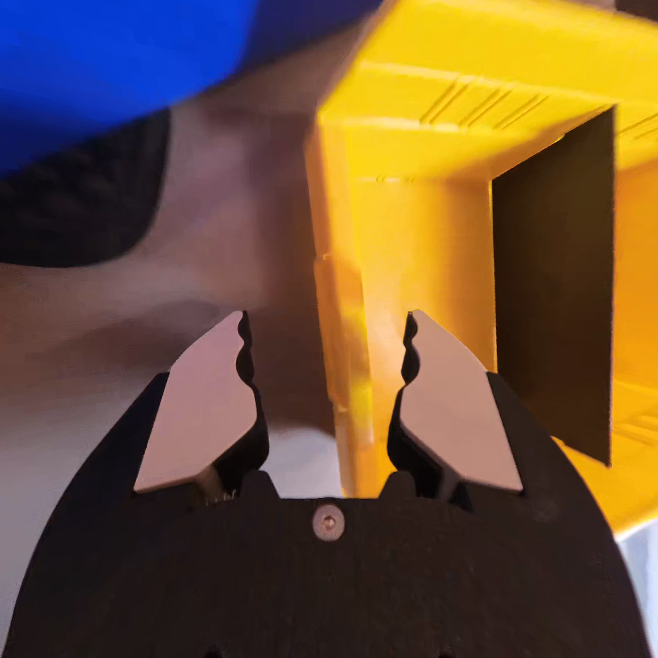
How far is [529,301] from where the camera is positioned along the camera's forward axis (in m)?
0.193

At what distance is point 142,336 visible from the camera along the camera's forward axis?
0.152 meters

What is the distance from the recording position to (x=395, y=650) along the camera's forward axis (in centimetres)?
3.7

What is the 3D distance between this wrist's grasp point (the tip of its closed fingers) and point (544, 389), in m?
0.164

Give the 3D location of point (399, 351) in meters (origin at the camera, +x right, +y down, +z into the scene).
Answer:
(0.052, 0.017, 0.203)

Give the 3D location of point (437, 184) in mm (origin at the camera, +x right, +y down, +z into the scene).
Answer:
(78, -104, 199)

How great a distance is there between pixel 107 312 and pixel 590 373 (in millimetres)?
274

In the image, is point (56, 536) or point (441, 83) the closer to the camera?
point (56, 536)

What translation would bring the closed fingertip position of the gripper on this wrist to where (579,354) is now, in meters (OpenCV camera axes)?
(0.152, 0.024, 0.023)

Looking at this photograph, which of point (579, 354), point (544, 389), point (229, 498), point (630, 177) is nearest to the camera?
point (229, 498)

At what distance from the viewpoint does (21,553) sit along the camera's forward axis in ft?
0.472

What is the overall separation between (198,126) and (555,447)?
0.678 ft

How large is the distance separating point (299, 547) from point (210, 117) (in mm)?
197

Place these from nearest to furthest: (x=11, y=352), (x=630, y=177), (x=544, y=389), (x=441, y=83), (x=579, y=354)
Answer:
(x=441, y=83) < (x=11, y=352) < (x=579, y=354) < (x=544, y=389) < (x=630, y=177)

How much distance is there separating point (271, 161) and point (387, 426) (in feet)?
0.634

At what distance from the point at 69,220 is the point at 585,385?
0.286 meters

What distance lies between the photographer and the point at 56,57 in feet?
0.256

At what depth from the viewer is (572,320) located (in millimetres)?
169

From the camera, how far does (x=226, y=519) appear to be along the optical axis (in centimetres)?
5.0

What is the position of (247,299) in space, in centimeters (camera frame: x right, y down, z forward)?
(-4.9, -1.8, 16.8)

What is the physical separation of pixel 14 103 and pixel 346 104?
11.0 centimetres

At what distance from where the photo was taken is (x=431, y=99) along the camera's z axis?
0.385ft

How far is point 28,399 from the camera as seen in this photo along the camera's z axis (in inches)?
5.48

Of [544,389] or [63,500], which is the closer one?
[63,500]

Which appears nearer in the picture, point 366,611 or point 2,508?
point 366,611

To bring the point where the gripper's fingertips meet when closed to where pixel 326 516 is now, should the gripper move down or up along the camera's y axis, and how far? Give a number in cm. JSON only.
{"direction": "down", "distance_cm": 4.3}

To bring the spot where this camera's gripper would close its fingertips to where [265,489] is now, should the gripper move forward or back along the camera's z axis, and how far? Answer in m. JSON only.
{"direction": "back", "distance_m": 0.086}
